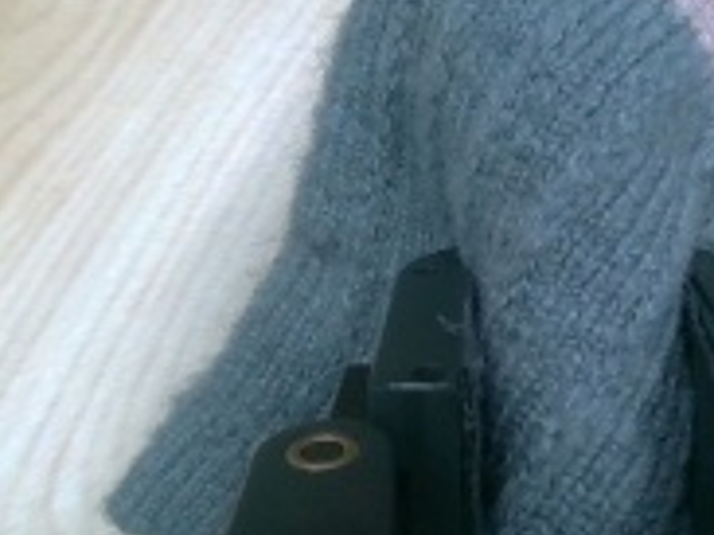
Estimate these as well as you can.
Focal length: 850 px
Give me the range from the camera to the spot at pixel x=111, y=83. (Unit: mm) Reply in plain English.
The distance between the lens and the spot at pixel x=111, y=83 is 213 mm.

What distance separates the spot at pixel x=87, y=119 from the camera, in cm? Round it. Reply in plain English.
The z-distance from the camera to the spot at pixel x=87, y=119 is 21 cm.

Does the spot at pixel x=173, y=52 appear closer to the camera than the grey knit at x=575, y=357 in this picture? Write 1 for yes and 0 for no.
0

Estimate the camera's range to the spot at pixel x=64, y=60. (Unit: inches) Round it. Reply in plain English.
The camera is separated from the spot at pixel x=64, y=60 by 9 in.

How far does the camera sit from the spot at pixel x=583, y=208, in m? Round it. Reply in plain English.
Along the camera's viewing axis, the spot at pixel x=583, y=208 is 0.08 m out.

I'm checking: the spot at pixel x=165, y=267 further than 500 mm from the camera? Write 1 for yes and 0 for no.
0

